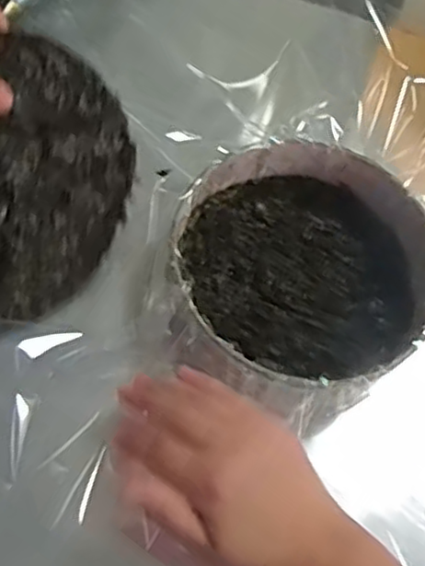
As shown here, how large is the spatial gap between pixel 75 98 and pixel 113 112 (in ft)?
0.096

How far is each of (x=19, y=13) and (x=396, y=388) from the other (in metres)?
0.493

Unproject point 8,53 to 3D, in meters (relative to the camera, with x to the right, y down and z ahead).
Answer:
(-0.136, -0.152, 0.434)

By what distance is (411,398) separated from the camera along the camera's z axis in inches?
21.27

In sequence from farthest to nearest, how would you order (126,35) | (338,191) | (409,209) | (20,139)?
(126,35) → (338,191) → (409,209) → (20,139)

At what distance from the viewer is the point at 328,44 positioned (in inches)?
24.32

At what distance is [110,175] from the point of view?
49.5 cm

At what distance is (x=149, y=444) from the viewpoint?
0.415m

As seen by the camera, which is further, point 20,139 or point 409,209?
point 409,209

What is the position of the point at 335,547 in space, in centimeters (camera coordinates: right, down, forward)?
(6.5, 13.9, 38.8)

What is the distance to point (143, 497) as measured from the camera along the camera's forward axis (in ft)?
1.264

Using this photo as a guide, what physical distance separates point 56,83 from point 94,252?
0.129 m

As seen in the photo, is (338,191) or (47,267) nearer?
(47,267)

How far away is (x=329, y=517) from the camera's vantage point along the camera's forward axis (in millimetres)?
392

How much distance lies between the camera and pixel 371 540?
1.268 ft

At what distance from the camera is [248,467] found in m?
0.393

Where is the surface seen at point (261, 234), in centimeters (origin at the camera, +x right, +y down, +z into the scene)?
(3.8, -4.1, 55.0)

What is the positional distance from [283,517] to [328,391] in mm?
87

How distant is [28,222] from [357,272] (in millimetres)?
256

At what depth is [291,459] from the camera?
400mm

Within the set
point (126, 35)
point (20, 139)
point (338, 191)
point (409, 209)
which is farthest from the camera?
point (126, 35)

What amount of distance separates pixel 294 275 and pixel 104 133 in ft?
0.604
